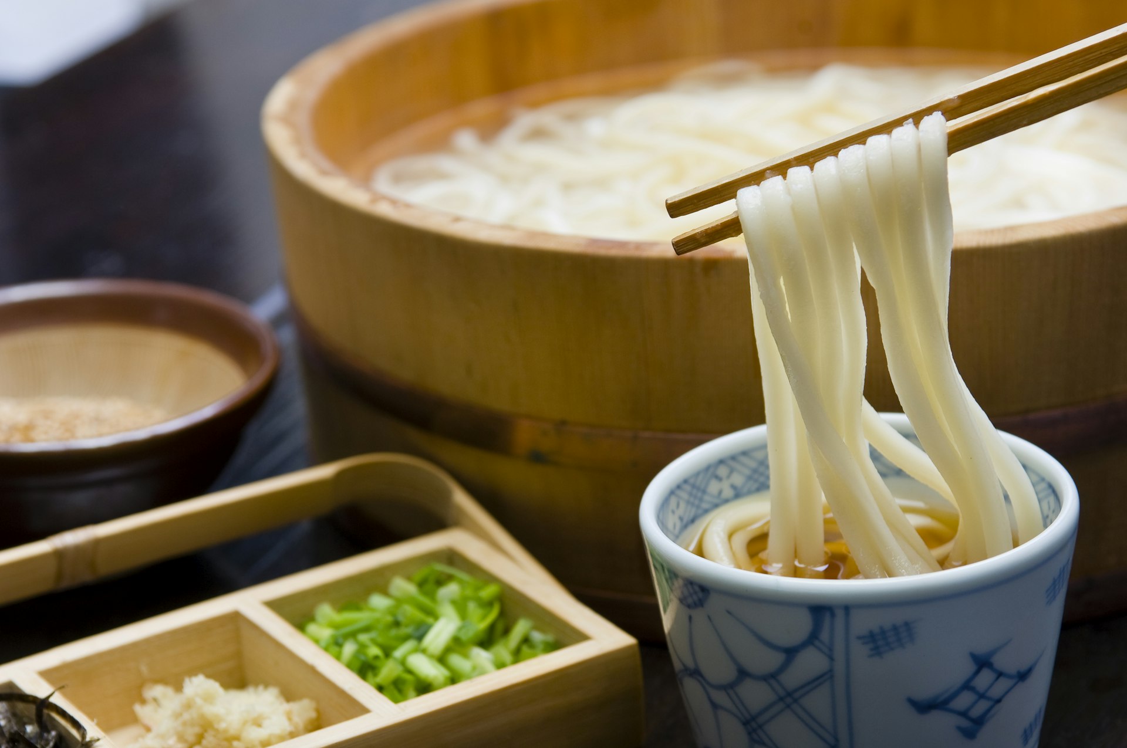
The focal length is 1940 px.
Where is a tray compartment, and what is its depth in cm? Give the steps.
Position in the image: (407, 564)
Edges: (267, 596), (587, 635)
Apparent span = sqrt((587 - 267)^2 + (635 - 596)^2) = 322 px
True span: about 6.9 cm
Depth = focal length * true span / apparent span = 1940 * 6.9 / 322 = 41.6 cm
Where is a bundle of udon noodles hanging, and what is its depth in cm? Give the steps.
Position in the image: (830, 378)
Edges: (850, 148), (873, 577)
Apparent span = sqrt((873 - 850)^2 + (577 - 148)^2) = 430 px
True span: about 7.4 cm
Depth = focal length * true span / apparent span = 1940 * 7.4 / 430 = 33.4 cm
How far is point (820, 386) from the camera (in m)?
0.34
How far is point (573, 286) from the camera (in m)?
0.40
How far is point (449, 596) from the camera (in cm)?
40.9
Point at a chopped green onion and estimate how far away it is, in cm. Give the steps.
Position in the image: (425, 633)
Edges: (306, 635), (551, 635)
Apparent span = 551 - 306 = 245 px
True span: about 5.0 cm
Depth = focal length * true span / apparent span = 1940 * 5.0 / 245 = 39.6 cm
